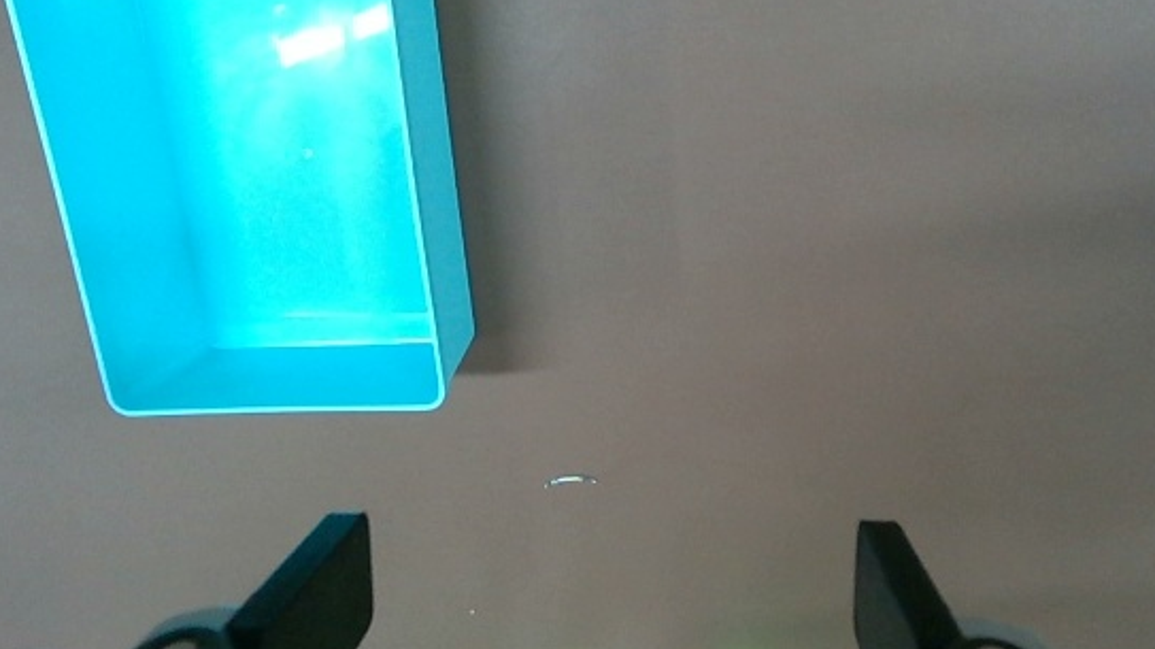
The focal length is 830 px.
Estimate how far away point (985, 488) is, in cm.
63.9
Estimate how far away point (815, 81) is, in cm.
56.9
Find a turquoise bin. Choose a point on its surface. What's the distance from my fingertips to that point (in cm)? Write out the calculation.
Where the fingertips would meet: pixel (614, 567), depth ≈ 16.4 cm
Turquoise bin: pixel (230, 60), depth ≈ 59.6 cm
Forward = object depth - fingertip depth = 59.6 - 16.4 = 43.2 cm
Right of the fingertips ≈ -30.6 cm
Down from the fingertips ≈ -20.4 cm
Total distance = √(forward² + right² + down²) = √(43.2² + (-30.6)² + (-20.4)²) = 56.7 cm
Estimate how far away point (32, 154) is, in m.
0.624
